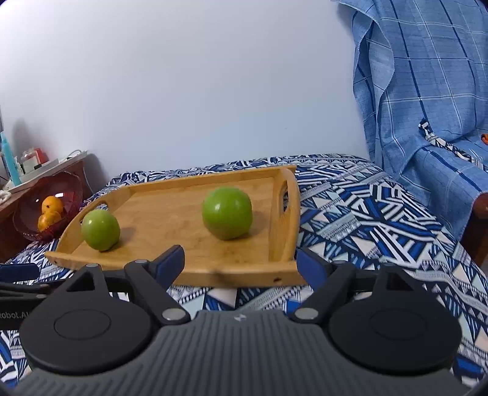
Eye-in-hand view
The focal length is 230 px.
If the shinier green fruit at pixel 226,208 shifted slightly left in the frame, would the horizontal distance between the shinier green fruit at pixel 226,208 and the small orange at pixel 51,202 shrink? Yes.
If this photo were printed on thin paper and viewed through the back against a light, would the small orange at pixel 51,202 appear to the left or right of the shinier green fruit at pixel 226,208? Right.
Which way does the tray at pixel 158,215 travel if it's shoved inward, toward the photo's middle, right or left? Right.
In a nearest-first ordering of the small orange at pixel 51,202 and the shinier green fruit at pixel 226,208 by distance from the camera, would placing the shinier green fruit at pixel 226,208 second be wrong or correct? Wrong.
